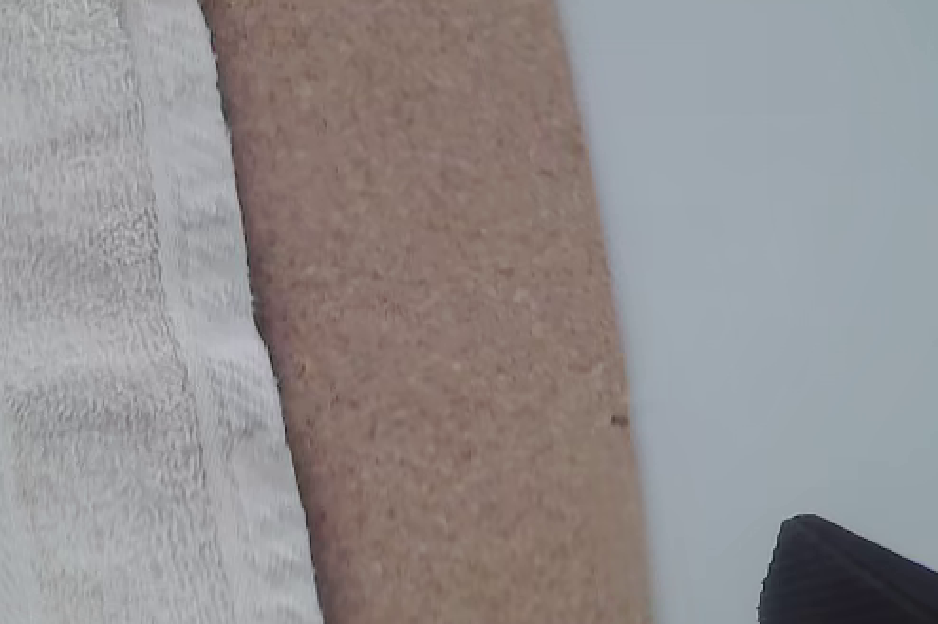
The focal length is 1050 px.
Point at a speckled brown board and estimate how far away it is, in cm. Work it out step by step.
Pixel: (420, 200)
Opposite edges: (262, 329), (603, 260)
Apparent size = sqrt((603 - 262)^2 + (329 - 260)^2) = 348 px
Real size ≈ 7.5 cm
Depth = focal length * real size / apparent size = 1050 * 7.5 / 348 = 22.6 cm
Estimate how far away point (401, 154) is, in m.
0.23
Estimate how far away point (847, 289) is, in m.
0.22
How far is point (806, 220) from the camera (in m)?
0.22
